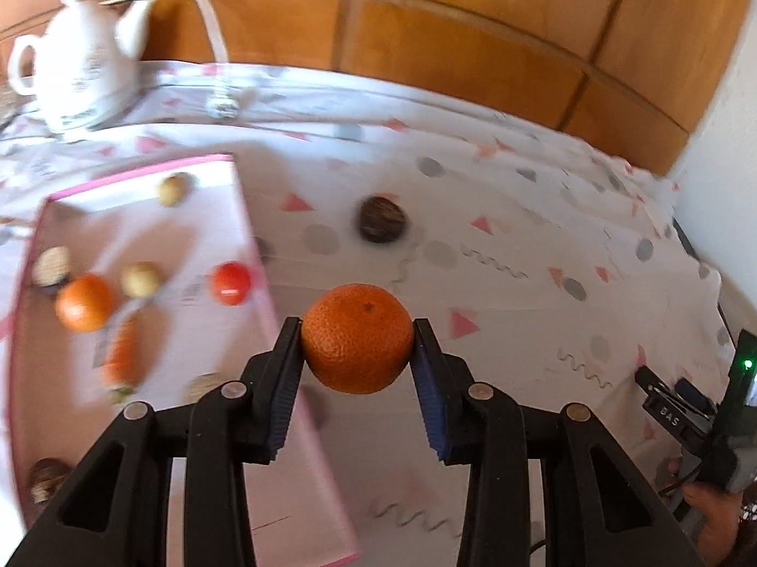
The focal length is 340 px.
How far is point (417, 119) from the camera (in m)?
0.420
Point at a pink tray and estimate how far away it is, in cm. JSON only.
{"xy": [211, 227], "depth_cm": 24.6}
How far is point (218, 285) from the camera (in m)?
0.193
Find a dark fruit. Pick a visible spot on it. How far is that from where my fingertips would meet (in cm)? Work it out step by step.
Where the fingertips would meet: pixel (354, 326), depth ≈ 13.1 cm
Dark fruit: pixel (381, 220), depth ≈ 26.5 cm
Forward = object depth - fingertip depth = 26.5 - 13.1 = 13.4 cm
Right of the fingertips ≈ 2.2 cm
Down from the fingertips ≈ -5.0 cm
Distance = √(forward² + right² + down²) = √(13.4² + 2.2² + (-5.0)²) = 14.5 cm
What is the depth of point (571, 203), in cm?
36.9
